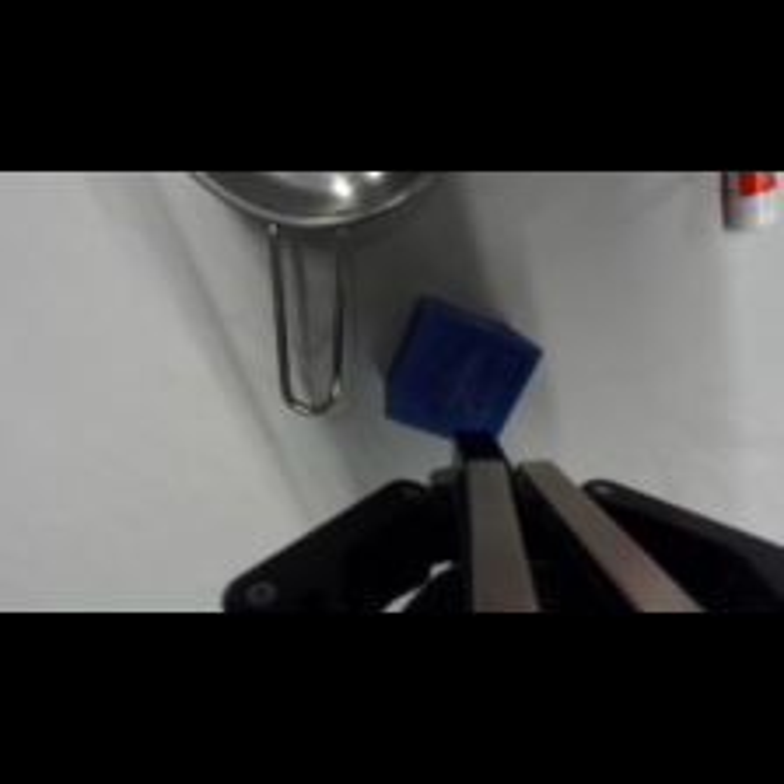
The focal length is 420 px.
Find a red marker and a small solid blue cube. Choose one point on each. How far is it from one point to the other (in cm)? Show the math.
Red marker: pixel (750, 197), depth: about 20.5 cm
Small solid blue cube: pixel (453, 372), depth: about 19.5 cm
Offset across the image: about 16.9 cm
Depth offset = 20.5 - 19.5 = 1.0 cm
Straight-line distance = sqrt(offset across the image^2 + depth offset^2) = sqrt(16.9^2 + 1.0^2) = 16.9 cm
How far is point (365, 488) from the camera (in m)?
0.269
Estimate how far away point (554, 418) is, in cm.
25.5
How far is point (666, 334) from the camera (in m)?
0.240
